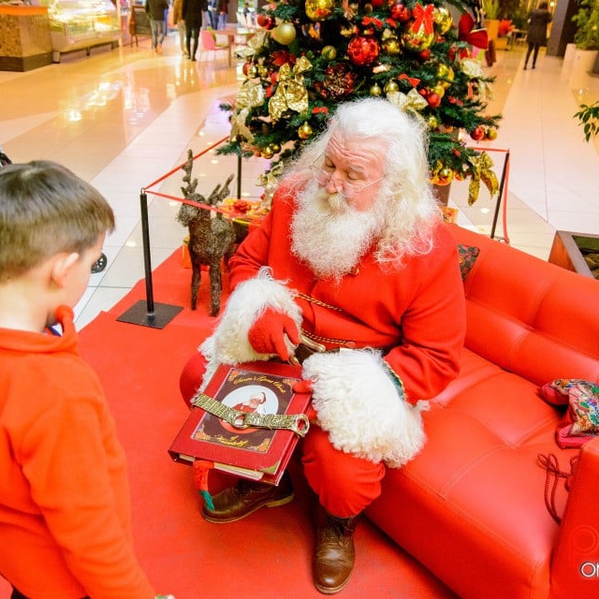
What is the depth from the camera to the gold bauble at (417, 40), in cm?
278.1
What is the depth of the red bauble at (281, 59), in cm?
317.0
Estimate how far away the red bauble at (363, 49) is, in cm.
282.0
